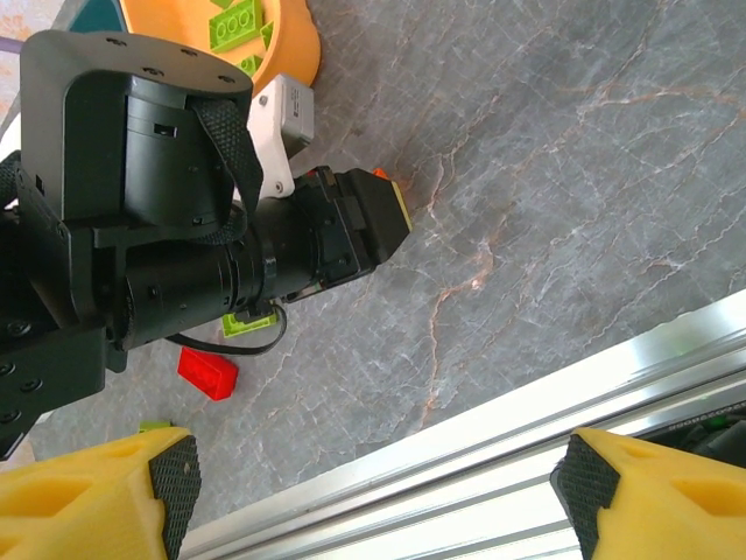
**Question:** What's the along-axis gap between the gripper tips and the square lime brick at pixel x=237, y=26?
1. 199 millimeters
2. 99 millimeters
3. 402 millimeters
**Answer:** 3. 402 millimeters

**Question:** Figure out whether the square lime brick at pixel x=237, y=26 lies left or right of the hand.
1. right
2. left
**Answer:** 2. left

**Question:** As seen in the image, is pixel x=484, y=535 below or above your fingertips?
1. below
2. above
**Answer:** 1. below

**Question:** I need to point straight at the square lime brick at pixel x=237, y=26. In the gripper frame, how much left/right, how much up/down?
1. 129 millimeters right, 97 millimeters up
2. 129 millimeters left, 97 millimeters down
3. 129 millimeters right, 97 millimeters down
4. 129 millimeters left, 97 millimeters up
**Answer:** 4. 129 millimeters left, 97 millimeters up

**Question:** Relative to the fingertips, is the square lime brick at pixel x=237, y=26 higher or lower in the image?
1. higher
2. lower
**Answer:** 1. higher

